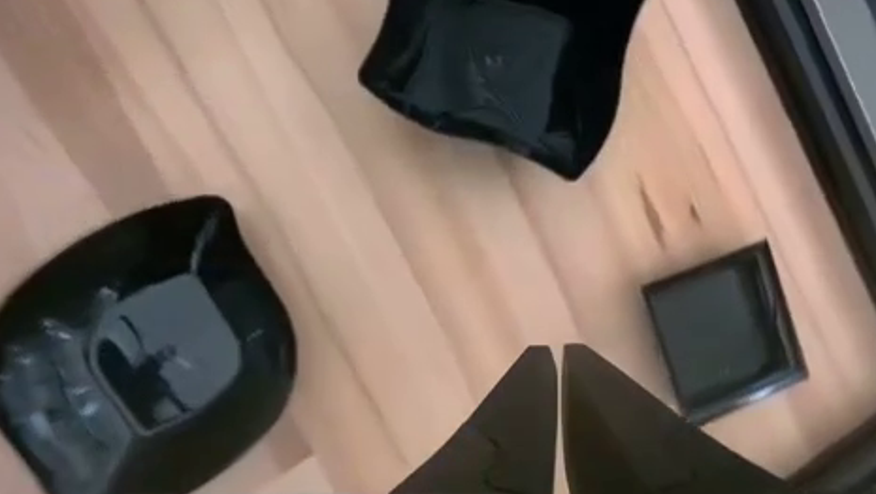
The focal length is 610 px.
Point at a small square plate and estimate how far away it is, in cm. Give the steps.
Position in the image: (720, 312)
Edges: (704, 265), (748, 401)
Size in pixels = √((748 − 704)² + (401 − 265)²) = 143 px
True size ≈ 6.1 cm
Distance from the camera = focal length × true size / size in pixels = 610 × 6.1 / 143 = 26.0 cm
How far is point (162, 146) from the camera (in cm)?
21.8
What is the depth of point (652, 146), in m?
0.262
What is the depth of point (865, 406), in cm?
28.5
